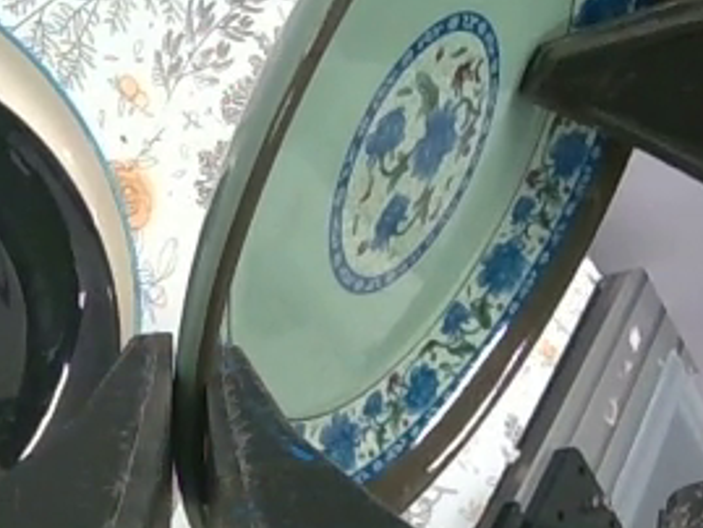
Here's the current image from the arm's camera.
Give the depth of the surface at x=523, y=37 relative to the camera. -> 202mm.
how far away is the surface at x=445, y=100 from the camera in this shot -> 191mm.
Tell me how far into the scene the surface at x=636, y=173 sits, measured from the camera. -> 706mm.
